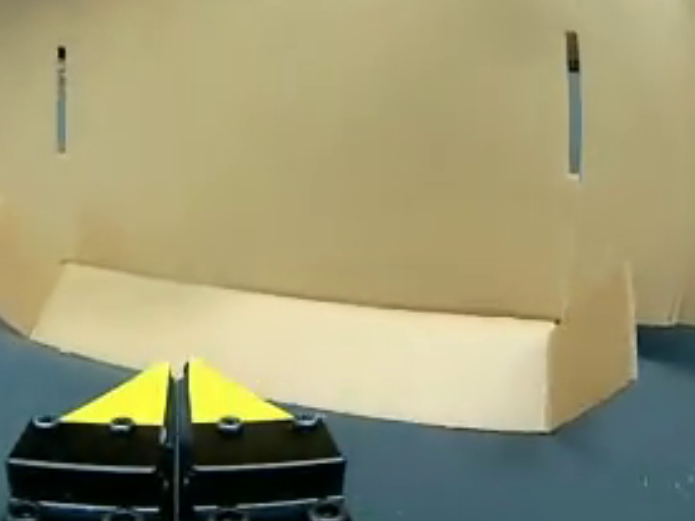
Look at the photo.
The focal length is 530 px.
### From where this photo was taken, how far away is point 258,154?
The camera is 0.178 m from point 258,154.

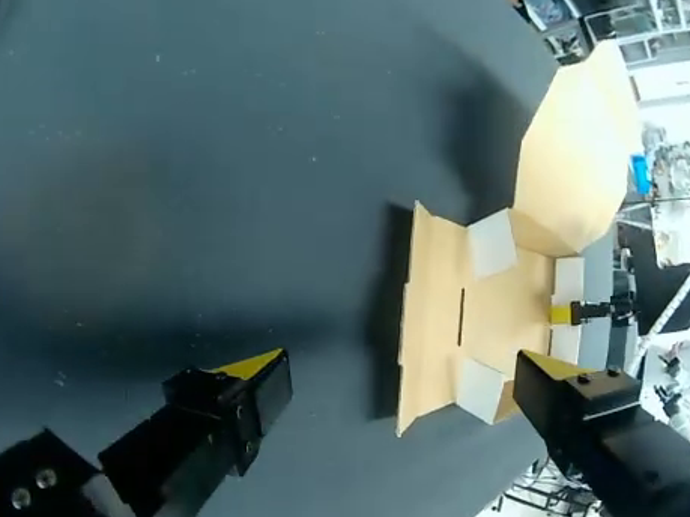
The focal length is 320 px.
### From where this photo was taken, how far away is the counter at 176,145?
The camera is 0.124 m from the counter at 176,145.

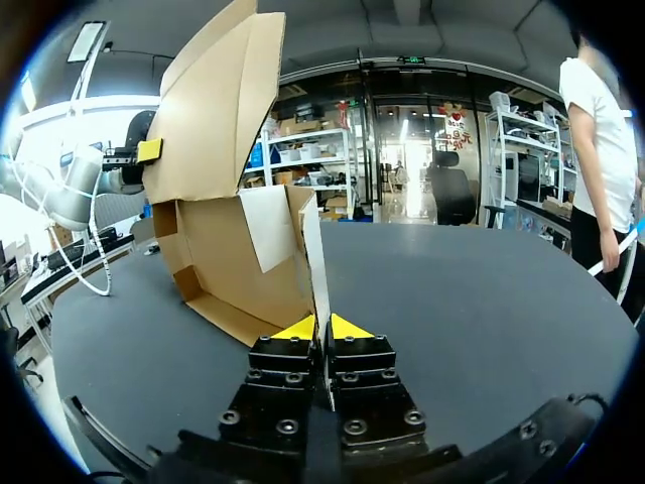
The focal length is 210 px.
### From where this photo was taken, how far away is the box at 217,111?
The camera is 0.104 m from the box at 217,111.

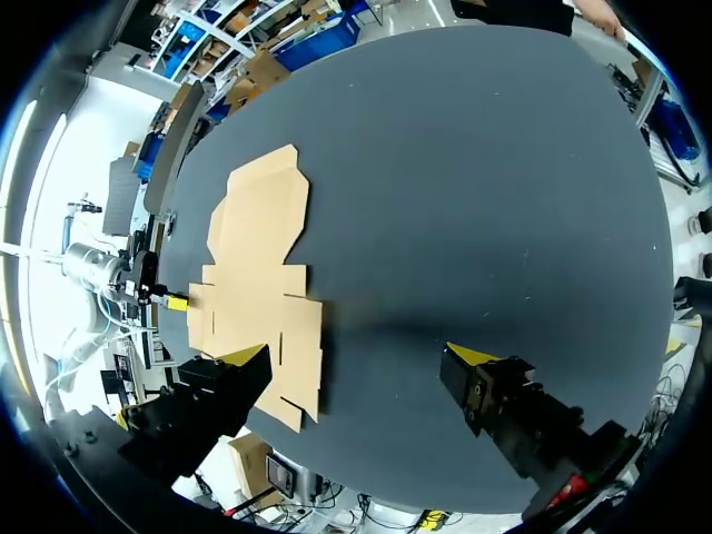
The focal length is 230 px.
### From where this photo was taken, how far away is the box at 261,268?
The camera is 0.307 m from the box at 261,268.

